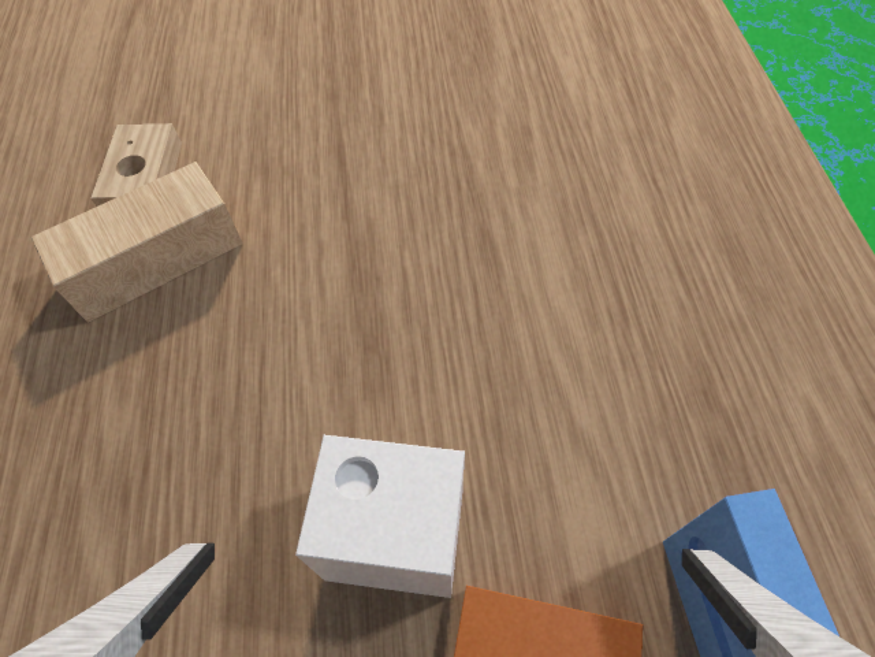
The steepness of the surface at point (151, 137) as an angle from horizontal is 0 degrees.
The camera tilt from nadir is 31 degrees.
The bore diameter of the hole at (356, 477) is 2.0 centimetres.
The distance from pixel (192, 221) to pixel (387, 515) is 24.2 centimetres.
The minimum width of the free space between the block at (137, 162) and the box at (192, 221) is 1.3 centimetres.
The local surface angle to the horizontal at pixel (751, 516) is 0 degrees.
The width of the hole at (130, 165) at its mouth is 2.2 centimetres.
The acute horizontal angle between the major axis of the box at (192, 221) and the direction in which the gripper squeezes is 36 degrees.
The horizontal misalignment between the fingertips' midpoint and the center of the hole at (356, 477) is 7.0 centimetres.
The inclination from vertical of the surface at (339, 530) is 90 degrees.
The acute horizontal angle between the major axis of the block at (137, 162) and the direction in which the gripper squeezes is 88 degrees.
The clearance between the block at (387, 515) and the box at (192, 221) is 19.1 centimetres.
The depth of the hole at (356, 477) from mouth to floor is 0.6 centimetres.
